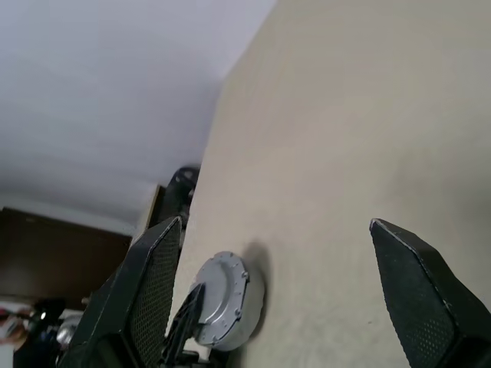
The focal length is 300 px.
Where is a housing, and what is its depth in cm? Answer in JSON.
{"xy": [229, 298], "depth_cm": 27.8}
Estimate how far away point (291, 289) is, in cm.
25.1
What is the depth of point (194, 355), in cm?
28.7
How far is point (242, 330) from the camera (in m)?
0.271
